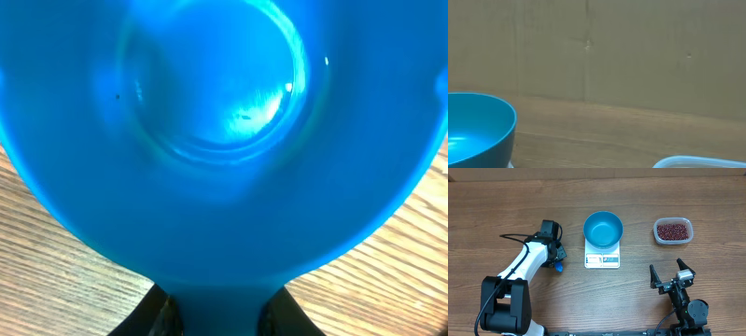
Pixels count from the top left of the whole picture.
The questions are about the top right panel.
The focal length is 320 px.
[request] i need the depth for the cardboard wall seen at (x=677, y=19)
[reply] approximately 57.3 centimeters
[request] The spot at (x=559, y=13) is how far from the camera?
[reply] approximately 61.8 centimeters
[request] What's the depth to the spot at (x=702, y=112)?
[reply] approximately 61.1 centimeters
